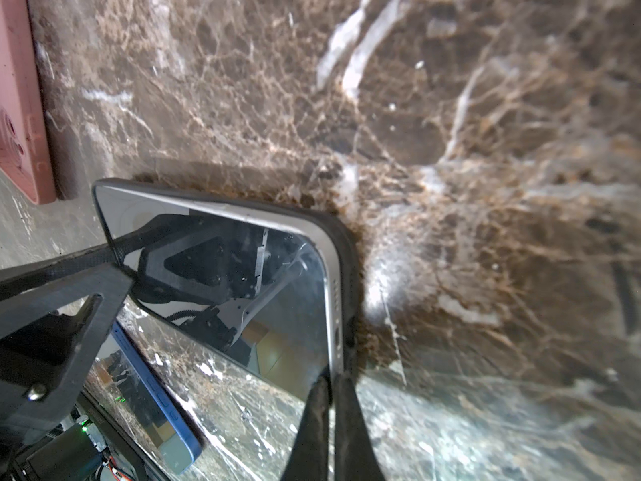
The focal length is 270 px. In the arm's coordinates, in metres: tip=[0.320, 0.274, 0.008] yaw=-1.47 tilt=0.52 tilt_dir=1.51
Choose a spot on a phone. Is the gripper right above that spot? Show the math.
Phone: pixel (123, 369)
Where the gripper would land: (346, 365)
Gap right in the picture ~ -0.201 m
Gap up in the picture ~ -0.098 m
Picture right, in the arm's axes = (cos(yaw), sin(yaw)) = (cos(-1.47), sin(-1.47)) = (0.101, -0.995)
Picture up, in the arm's axes = (-sin(yaw), cos(yaw)) = (0.995, 0.101)
Move = gap right * picture right + gap up * picture up = -0.201 * (0.101, -0.995) + (-0.098) * (0.995, 0.101) = (-0.118, 0.190) m
New position = tip + move = (0.320, 0.274) + (-0.118, 0.190) = (0.202, 0.464) m
Length of the move = sqrt((-0.118)**2 + 0.190**2) = 0.224 m
Lined up (within 0.02 m)? 0.224 >= 0.02, so no
